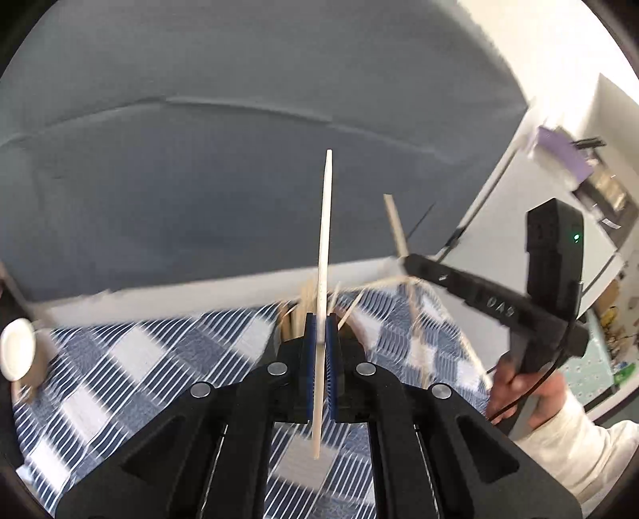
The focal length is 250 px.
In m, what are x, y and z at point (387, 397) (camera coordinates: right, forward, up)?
(0.020, 0.062, -0.041)

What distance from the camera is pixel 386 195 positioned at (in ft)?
1.363

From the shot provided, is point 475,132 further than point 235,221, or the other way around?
point 475,132

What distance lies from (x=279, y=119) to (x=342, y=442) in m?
0.449

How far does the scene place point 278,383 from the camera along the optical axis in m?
0.071

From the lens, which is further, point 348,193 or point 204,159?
point 348,193

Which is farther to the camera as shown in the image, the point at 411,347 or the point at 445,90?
the point at 411,347

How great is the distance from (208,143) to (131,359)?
1.057ft

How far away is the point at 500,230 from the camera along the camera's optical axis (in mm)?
621

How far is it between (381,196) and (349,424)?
1.303ft

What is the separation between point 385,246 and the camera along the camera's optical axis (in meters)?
0.582

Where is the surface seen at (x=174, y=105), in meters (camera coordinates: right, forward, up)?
(-0.148, 0.180, 0.159)

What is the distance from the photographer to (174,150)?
0.218 metres

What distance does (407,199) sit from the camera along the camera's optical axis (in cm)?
47.5

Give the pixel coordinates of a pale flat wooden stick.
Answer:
(326,223)

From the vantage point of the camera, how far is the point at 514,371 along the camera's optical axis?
0.441ft

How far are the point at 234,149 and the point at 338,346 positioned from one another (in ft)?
0.835

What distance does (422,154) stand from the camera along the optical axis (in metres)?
0.387
